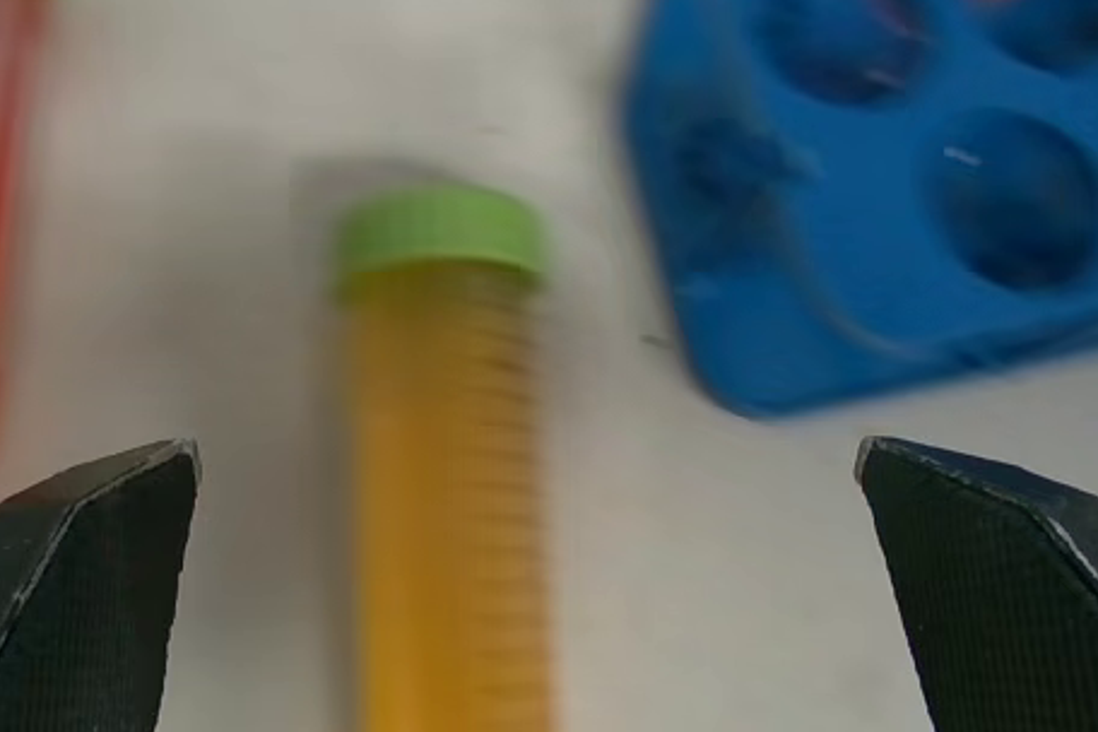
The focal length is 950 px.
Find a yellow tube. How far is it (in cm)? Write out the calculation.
Position in the image: (439, 261)
Edge pixels: (360, 579), (543, 574)
Apparent size = sqrt((543 - 360)^2 + (579 - 574)^2) = 183 px
True size ≈ 2.8 cm
Depth = focal length * true size / apparent size = 950 * 2.8 / 183 = 14.5 cm
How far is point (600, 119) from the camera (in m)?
0.18
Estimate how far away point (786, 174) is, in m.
0.14
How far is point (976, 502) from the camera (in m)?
0.08
